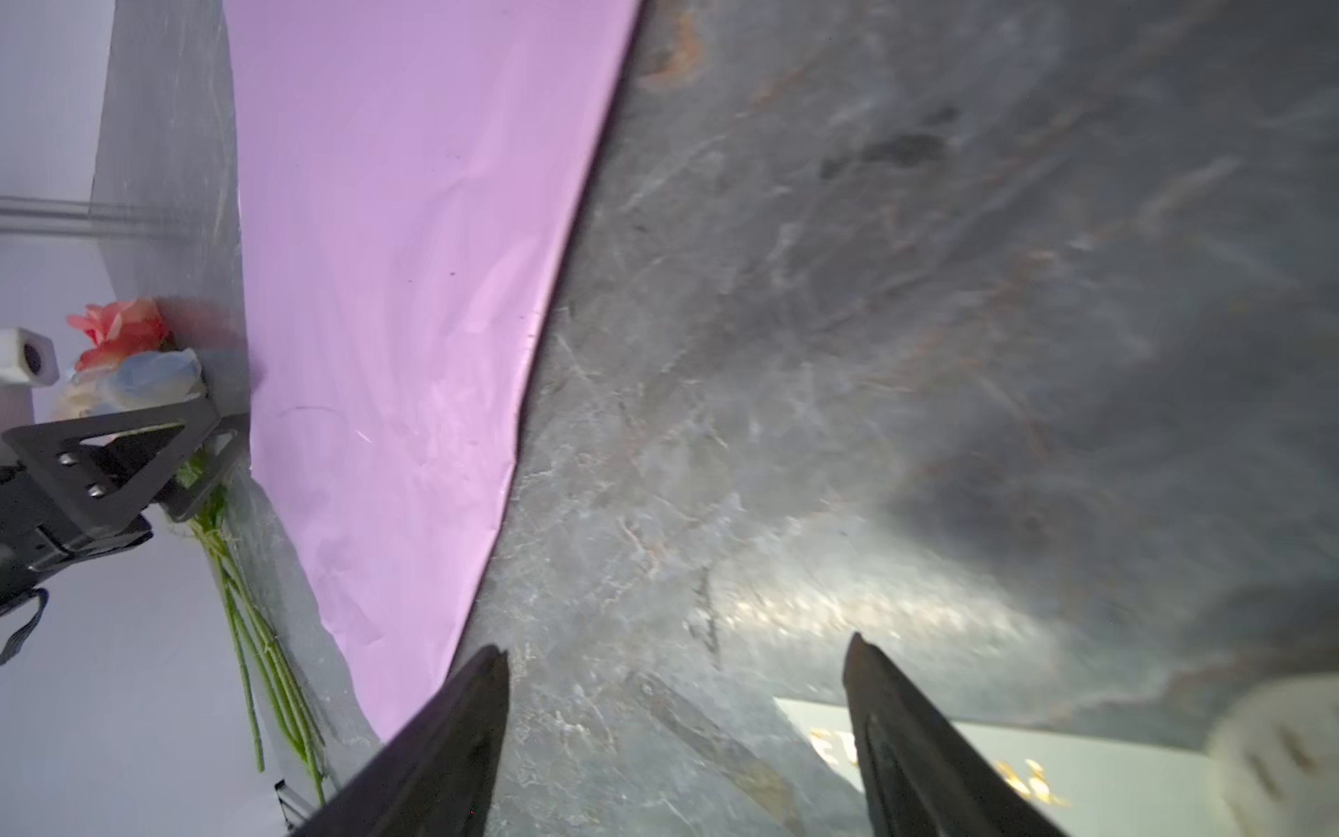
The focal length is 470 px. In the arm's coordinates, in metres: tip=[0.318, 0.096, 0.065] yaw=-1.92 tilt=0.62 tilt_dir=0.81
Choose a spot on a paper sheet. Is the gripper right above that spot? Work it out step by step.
Paper sheet: at (420, 114)
Spot straight below the gripper: (769, 550)
Error right in the picture ≈ -0.147 m
Error up in the picture ≈ 0.131 m
Picture right, in the arm's axes = (cos(yaw), sin(yaw)) = (cos(-1.92), sin(-1.92)) = (-0.342, -0.940)
Picture up, in the arm's axes = (-sin(yaw), cos(yaw)) = (0.940, -0.342)
Move = error right × picture right + error up × picture up = -0.147 × (-0.342, -0.940) + 0.131 × (0.940, -0.342) = (0.173, 0.093) m
Target = tip + move = (0.318, 0.096) + (0.173, 0.093) = (0.491, 0.189) m
Distance to move = √(0.173² + 0.093²) = 0.196 m
Lined up (within 0.02 m)? 0.196 ≥ 0.02, so no
